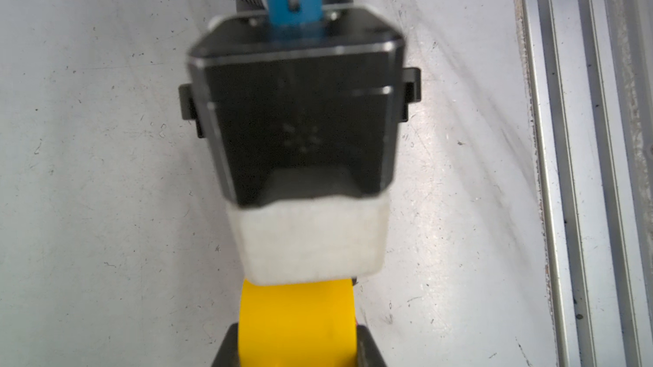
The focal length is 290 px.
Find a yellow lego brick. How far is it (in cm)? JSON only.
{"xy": [298, 344], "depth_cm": 7.9}
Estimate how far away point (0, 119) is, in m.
0.195
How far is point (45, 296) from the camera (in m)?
0.187
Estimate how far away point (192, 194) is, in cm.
19.3
